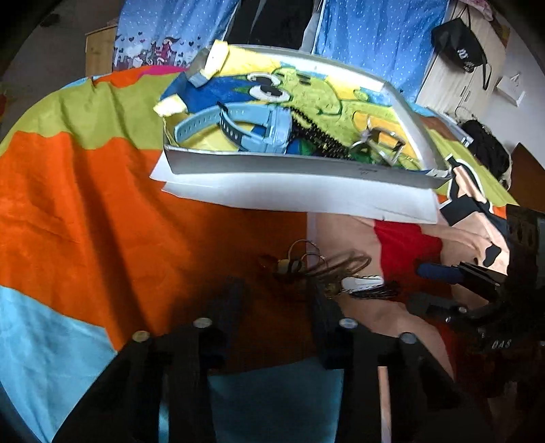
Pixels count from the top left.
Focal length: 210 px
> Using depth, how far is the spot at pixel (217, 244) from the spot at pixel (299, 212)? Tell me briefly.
Between the spot at pixel (217, 244) and the spot at pixel (299, 212), the distance is 8.1 centimeters.
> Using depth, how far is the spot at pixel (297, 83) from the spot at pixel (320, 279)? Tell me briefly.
Between the spot at pixel (297, 83) and the spot at pixel (320, 279), the distance is 27.8 centimeters.
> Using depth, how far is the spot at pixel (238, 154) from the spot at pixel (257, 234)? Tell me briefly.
Between the spot at pixel (238, 154) and the spot at pixel (257, 234), the distance is 6.4 centimeters.
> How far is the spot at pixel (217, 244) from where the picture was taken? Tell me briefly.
The camera sees the spot at pixel (217, 244) at a depth of 13.9 centimeters.
